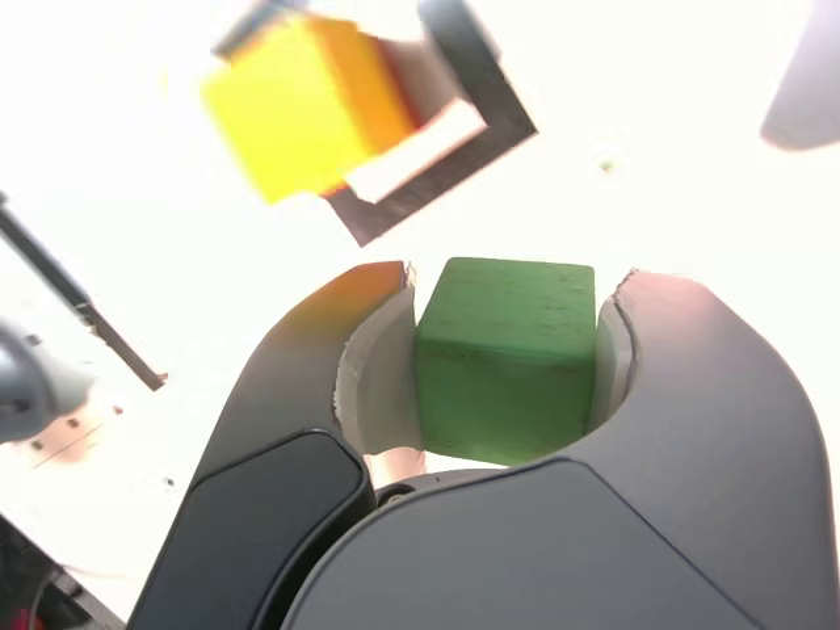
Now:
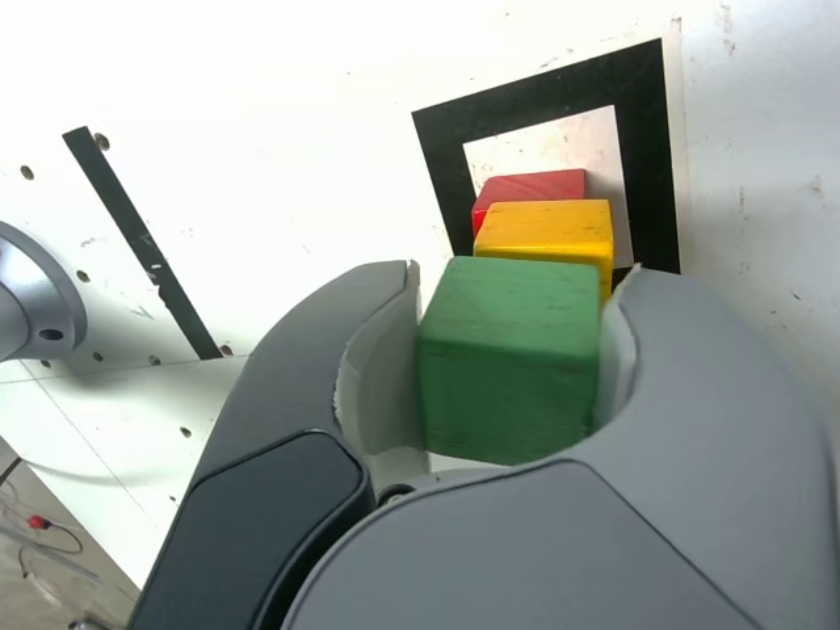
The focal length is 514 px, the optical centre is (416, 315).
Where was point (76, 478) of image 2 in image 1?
[103, 576]
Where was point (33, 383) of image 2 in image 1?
[34, 473]
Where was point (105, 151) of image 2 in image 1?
[9, 205]
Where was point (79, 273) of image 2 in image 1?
[31, 339]
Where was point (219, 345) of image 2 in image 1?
[161, 373]
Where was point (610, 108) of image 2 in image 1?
out of view
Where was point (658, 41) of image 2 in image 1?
out of view
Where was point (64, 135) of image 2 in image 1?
out of view
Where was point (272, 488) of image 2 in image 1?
on the gripper
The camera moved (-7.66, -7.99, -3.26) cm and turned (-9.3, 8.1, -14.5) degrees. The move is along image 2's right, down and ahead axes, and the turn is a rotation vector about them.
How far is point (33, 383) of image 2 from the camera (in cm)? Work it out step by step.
Same point in image 1: (34, 473)
Lens distortion: small
Corrected for the turn = (34, 473) rotated by (9.3, -8.1, 14.5) degrees = (-103, 281)
Parallax in x = -103 - 33 = -136 px
Pixels from centre = -103 - 416 = -519 px
Depth = (focal length * move right - pixels from centre * move ahead) / parallax = (514 * (-7.66) - (-519) * (-3.26)) / (-136) = (-3937.24 - 1691.94) / (-136) = -5629.18 / (-136) = 41.4 cm
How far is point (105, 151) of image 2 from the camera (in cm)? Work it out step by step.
Same point in image 1: (9, 205)
Lens distortion: small
Corrected for the turn = (9, 205) rotated by (9.3, -8.1, 14.5) degrees = (-99, -41)
Parallax in x = -99 - 105 = -204 px
Pixels from centre = -99 - 416 = -515 px
Depth = (focal length * move right - pixels from centre * move ahead) / parallax = (514 * (-7.66) - (-515) * (-3.26)) / (-204) = (-3937.24 - 1678.9) / (-204) = -5616.14 / (-204) = 27.5 cm
